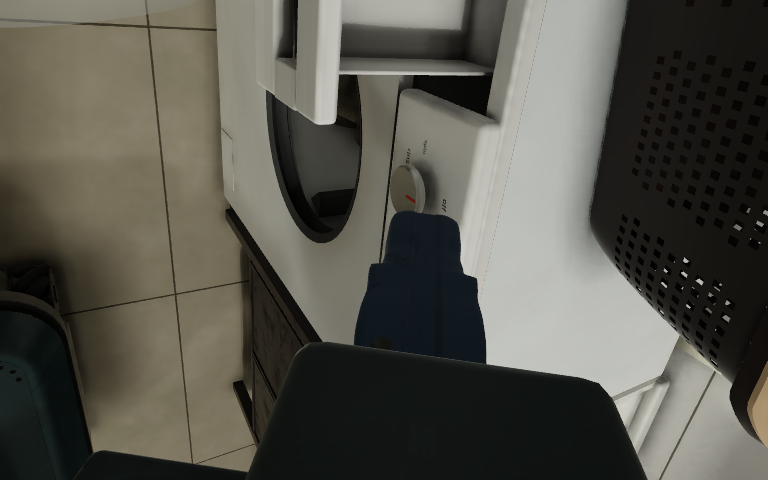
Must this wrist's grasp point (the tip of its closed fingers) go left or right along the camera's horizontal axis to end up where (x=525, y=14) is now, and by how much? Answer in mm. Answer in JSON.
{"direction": "right", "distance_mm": 82}

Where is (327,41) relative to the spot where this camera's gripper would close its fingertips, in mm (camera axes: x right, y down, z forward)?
(-44, -109, 117)

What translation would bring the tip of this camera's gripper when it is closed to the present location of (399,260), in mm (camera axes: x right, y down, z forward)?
(-9, 7, -36)

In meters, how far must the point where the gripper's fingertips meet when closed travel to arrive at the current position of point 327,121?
0.163

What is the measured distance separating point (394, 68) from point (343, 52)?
1.90 inches

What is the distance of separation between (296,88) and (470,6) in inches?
7.25

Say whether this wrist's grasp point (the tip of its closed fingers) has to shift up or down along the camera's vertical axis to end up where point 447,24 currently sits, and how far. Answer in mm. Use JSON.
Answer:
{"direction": "up", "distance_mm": 173}

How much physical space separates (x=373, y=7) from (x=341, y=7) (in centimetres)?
10.7

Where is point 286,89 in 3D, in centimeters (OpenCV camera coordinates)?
(-6.4, -9.9, 33.7)

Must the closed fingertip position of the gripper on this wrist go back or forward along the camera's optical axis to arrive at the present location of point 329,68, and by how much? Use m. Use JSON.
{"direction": "forward", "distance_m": 0.125}

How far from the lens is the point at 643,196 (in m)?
0.402

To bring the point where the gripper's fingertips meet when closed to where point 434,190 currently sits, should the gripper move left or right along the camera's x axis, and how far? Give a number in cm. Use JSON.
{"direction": "right", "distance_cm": 3.0}

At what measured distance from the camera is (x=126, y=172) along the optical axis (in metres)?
1.052

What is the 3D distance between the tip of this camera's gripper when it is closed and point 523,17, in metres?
0.244

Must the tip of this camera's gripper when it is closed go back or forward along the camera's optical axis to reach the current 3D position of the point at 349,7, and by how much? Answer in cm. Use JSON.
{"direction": "forward", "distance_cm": 20.1}

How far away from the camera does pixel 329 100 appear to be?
0.302 meters

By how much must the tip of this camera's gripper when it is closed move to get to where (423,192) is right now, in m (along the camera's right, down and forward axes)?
(0.020, -0.038, 0.252)

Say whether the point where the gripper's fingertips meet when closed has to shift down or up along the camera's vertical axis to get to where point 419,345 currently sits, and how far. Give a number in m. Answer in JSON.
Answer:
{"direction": "down", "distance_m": 0.023}

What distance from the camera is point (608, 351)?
0.625 meters

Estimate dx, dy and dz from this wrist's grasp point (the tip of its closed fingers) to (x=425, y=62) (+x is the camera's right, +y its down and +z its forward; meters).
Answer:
(0.020, -0.138, 0.233)
